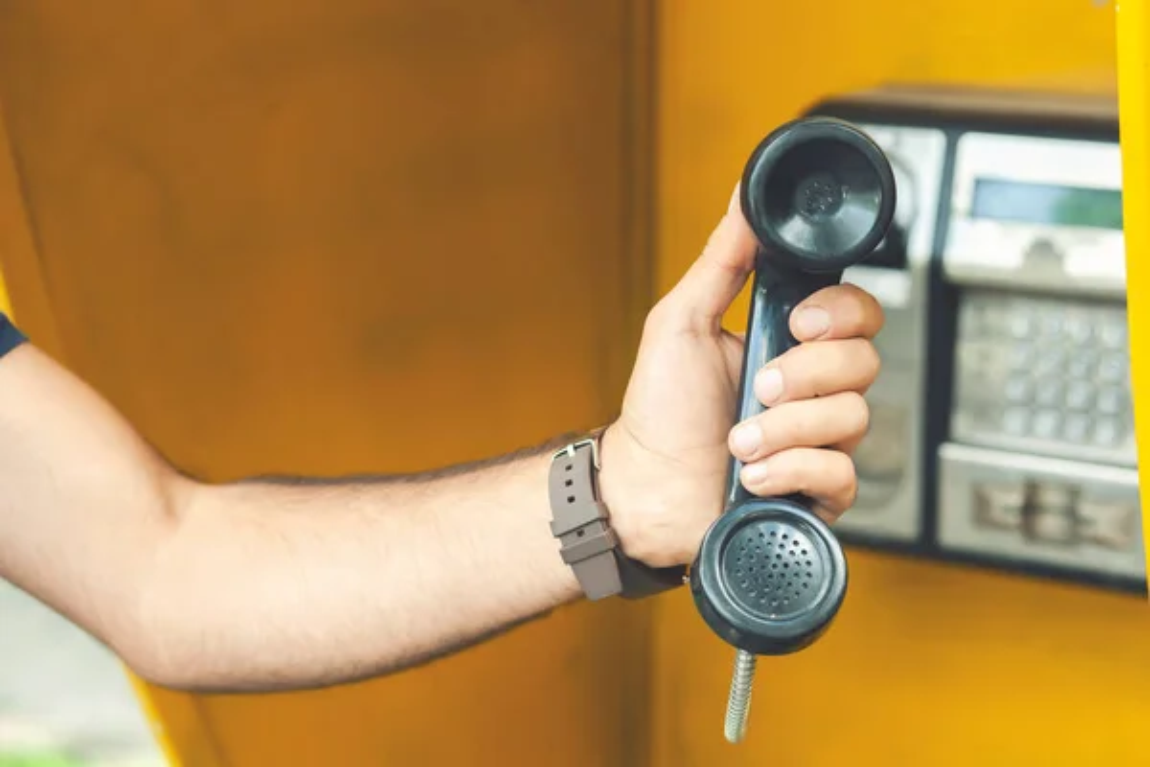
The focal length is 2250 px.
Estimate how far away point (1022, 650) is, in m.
1.26
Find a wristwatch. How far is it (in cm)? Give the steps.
Pixel: (597, 530)
Edge pixels: (556, 453), (631, 597)
Size in pixels = √((631 − 556)² + (597 − 453)²) = 162 px
True size ≈ 7.2 cm
Depth = focal length × true size / size in pixels = 2250 × 7.2 / 162 = 100.0 cm
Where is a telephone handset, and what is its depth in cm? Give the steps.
Pixel: (794, 261)
Edge pixels: (736, 739), (823, 117)
Size in pixels = √((823 − 736)² + (739 − 117)²) = 628 px
True size ≈ 23.9 cm
Depth = focal length × true size / size in pixels = 2250 × 23.9 / 628 = 85.6 cm
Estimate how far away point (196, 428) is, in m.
1.06
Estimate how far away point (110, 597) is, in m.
1.03
